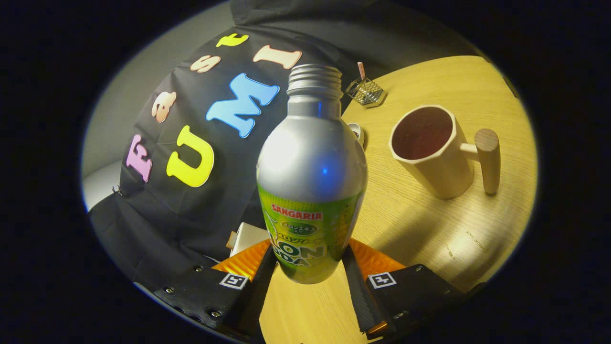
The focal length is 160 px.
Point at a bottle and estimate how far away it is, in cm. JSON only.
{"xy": [310, 164], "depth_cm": 6.8}
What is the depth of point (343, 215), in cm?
8.1
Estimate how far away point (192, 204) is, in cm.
68.7
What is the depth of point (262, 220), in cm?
78.6
